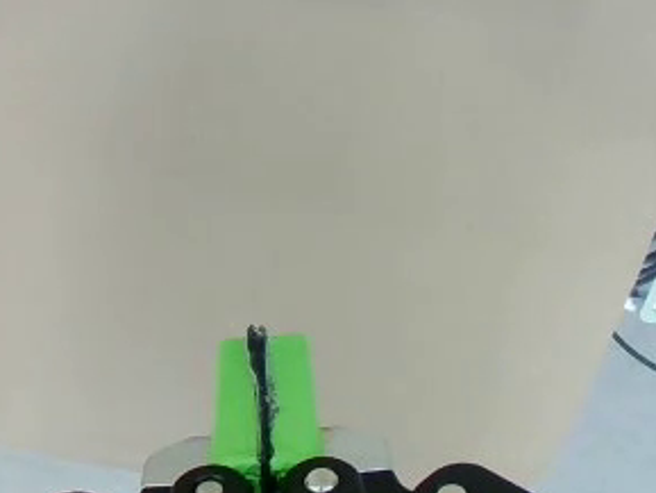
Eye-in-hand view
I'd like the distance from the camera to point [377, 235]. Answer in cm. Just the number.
39.8
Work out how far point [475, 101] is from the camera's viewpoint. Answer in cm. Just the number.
37.2
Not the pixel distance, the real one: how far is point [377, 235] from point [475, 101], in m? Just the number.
0.079
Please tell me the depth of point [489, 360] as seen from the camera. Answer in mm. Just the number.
439
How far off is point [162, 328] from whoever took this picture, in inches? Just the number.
16.2
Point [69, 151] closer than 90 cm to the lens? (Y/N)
Y.
